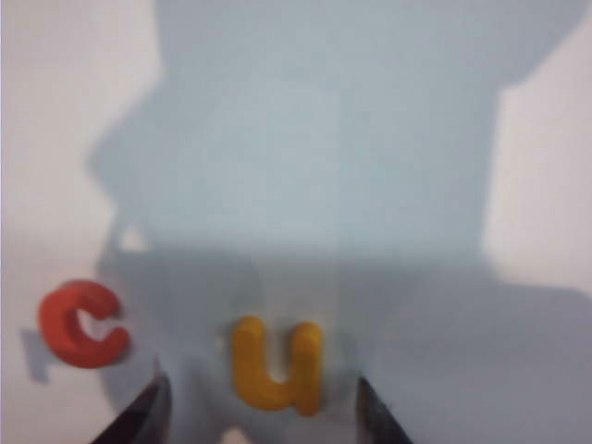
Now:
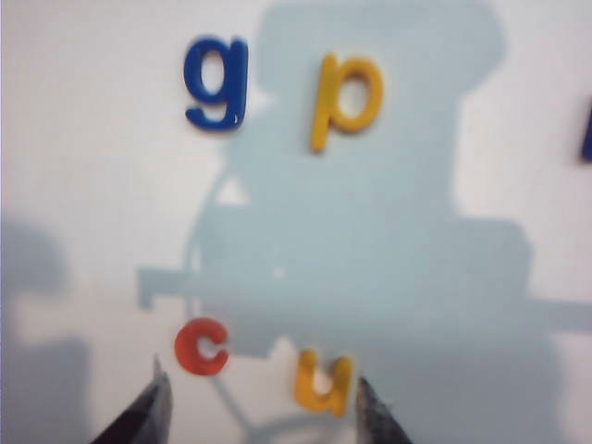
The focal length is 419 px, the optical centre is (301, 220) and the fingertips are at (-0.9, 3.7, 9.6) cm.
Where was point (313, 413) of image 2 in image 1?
[268, 410]
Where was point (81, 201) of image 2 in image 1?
out of view
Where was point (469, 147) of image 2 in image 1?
out of view
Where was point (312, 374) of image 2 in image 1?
[259, 353]
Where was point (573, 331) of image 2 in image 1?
out of view
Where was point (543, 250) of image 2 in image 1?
out of view
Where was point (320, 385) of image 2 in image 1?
[274, 369]
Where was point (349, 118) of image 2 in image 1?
out of view
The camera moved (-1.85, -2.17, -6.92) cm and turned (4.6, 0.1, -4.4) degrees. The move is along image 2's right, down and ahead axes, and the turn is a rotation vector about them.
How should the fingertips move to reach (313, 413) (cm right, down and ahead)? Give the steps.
Same point in image 1: (268, 410)
Lens distortion: small
With the camera's turn undone = (268, 410) rotated by (-4.6, -0.1, 4.4) degrees = (249, 449)
Parallax in x = 249 − 313 = -64 px
Pixels from centre = 249 − 301 = -52 px
Depth = (focal length × move right − pixels from centre × move ahead) / parallax = (419 × (-1.85) − (-52) × (-6.92)) / (-64) = (-775.15 − 359.84) / (-64) = -1134.99 / (-64) = 17.7 cm
Right of the camera = (x − centre x) × depth / focal length = (313 − 301) × 17.7 / 419 = 0.5 cm
Down from the camera = (y − centre y) × depth / focal length = (413 − 220) × 17.7 / 419 = 8.2 cm
Offset = (right, down, depth) − fingertips = (0.5, 8.2, 17.7) − (-0.9, 3.7, 9.6) = (1.4, 4.5, 8.1) cm
Between the fingers? no
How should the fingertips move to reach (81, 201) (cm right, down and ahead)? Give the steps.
Same point in image 1: out of view, so can't triangulate
Estimated depth ≈ 17.7 cm
Right of the camera = (x − centre x) × depth / focal length = (81 − 301) × 17.7 / 419 = -9.3 cm
Down from the camera = (y − centre y) × depth / focal length = (201 − 220) × 17.7 / 419 = -0.8 cm
Offset = (right, down, depth) − fingertips = (-9.3, -0.8, 17.7) − (-0.9, 3.7, 9.6) = (-8.4, -4.5, 8.1) cm
Between the fingers? no
